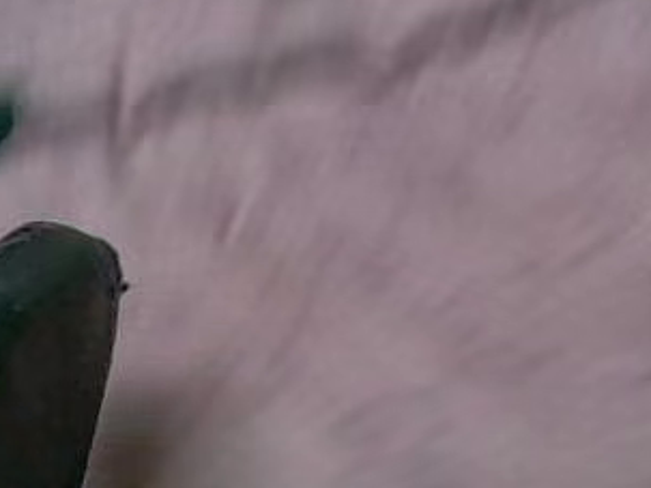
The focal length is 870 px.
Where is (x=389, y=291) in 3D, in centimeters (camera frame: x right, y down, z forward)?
(1.0, 0.8, 14.2)

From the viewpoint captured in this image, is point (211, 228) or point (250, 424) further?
point (211, 228)

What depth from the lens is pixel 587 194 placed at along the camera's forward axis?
5.81 inches

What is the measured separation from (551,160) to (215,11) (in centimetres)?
8.1

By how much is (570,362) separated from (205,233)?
70 mm

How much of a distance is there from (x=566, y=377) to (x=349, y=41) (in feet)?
0.268

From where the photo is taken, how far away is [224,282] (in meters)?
0.155

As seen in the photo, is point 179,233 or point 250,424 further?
point 179,233

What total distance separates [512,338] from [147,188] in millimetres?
72

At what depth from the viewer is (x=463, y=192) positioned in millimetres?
157

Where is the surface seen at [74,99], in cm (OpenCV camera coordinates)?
(-5.2, -3.0, 18.4)

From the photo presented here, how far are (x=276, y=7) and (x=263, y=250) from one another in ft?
0.191

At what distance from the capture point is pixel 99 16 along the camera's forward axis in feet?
0.671

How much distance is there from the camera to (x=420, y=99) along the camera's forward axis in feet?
0.597

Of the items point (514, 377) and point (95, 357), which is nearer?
point (95, 357)

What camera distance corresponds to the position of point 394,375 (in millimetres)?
129

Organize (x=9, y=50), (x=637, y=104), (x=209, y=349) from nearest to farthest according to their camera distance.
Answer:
(x=209, y=349) → (x=637, y=104) → (x=9, y=50)

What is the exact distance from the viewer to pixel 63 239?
3.71 inches

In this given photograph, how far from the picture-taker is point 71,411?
8.7 centimetres

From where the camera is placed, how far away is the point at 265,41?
0.586ft

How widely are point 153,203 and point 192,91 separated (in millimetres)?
27

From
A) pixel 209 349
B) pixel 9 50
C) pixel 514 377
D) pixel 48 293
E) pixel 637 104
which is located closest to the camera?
pixel 48 293

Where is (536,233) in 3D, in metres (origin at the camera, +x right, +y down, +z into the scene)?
(0.034, -0.002, 0.143)
